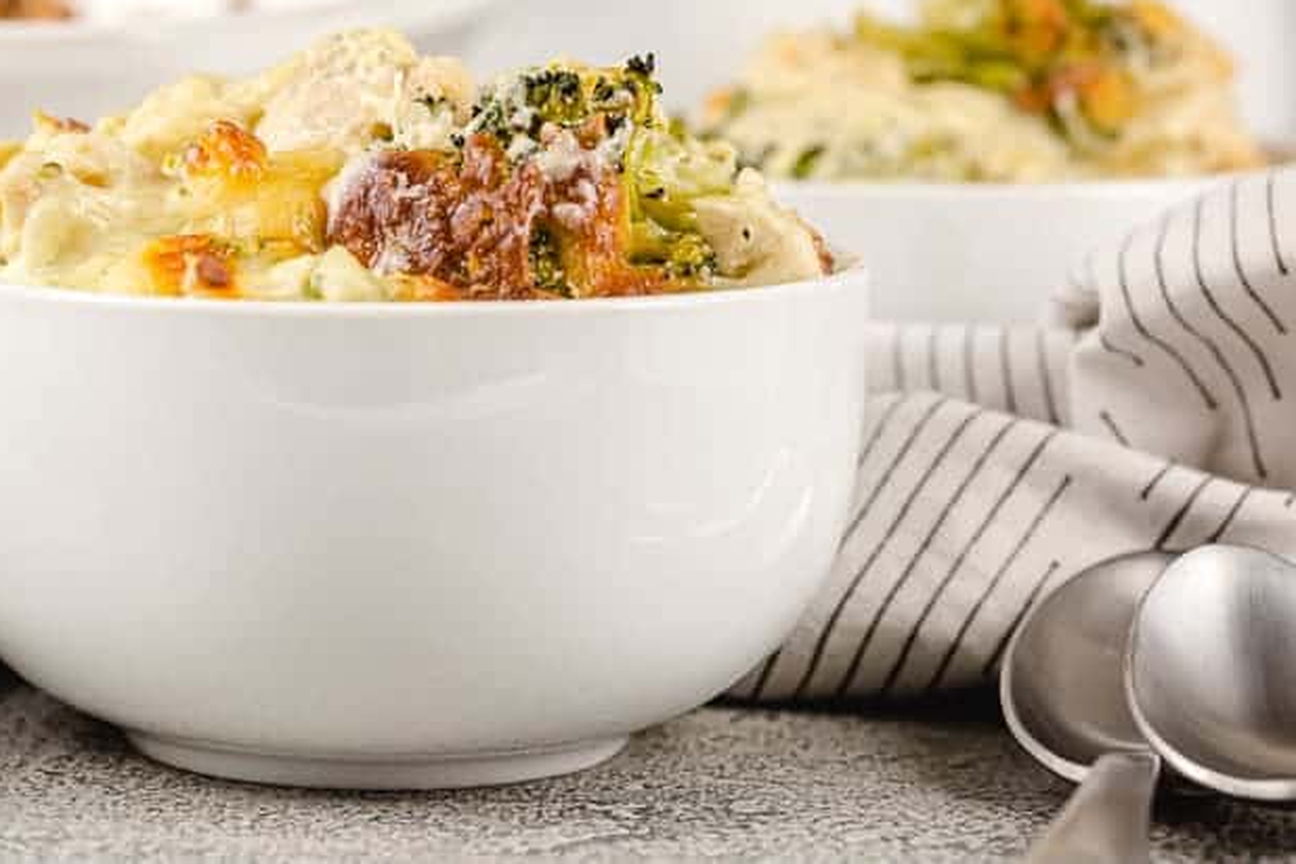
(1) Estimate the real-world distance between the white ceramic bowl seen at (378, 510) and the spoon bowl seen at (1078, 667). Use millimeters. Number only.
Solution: 128
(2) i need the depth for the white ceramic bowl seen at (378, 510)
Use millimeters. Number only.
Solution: 534
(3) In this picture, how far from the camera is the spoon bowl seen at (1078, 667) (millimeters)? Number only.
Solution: 591
